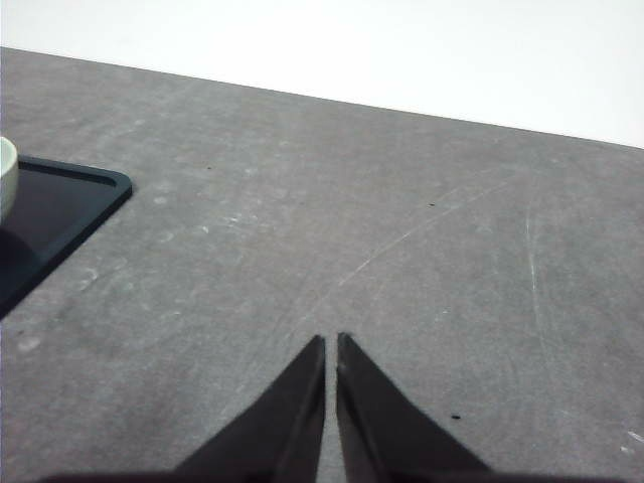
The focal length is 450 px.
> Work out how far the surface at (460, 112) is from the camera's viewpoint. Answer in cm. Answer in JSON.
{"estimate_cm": 67.8}
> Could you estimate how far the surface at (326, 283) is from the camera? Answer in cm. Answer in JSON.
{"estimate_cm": 33.1}
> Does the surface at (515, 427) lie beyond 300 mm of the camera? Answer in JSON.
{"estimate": false}
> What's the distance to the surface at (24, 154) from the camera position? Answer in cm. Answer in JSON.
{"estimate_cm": 42.9}
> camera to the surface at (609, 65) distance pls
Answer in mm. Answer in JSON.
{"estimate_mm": 620}
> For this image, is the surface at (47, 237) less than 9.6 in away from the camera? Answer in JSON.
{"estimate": false}
